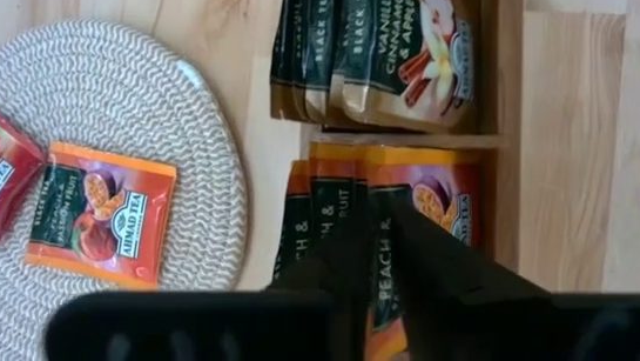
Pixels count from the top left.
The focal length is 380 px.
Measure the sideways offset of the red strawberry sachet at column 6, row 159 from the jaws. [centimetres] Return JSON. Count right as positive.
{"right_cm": -19.6}

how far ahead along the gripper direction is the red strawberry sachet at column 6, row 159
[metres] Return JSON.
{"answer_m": 0.094}

